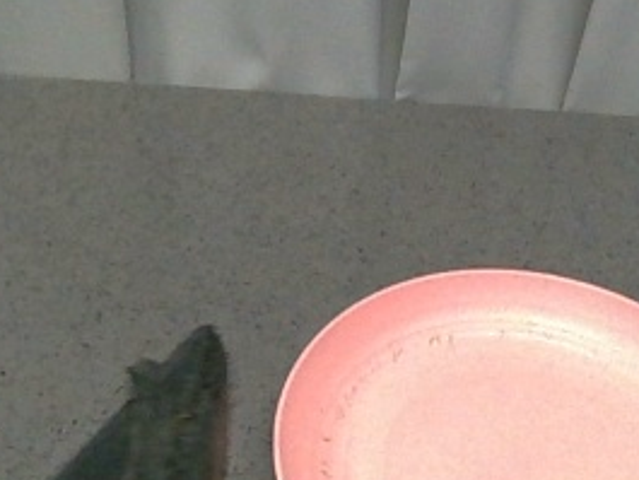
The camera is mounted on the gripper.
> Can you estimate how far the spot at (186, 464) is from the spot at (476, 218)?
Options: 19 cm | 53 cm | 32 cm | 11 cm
53 cm
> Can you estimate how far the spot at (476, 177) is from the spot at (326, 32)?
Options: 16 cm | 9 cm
16 cm
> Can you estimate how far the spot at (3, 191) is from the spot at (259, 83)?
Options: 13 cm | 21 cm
21 cm
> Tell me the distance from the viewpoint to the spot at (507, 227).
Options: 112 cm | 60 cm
60 cm
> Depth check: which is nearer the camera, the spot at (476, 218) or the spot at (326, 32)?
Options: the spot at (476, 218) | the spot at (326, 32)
the spot at (476, 218)
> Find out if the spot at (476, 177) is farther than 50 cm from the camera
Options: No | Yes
Yes
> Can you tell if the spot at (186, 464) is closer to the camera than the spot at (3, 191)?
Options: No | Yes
Yes
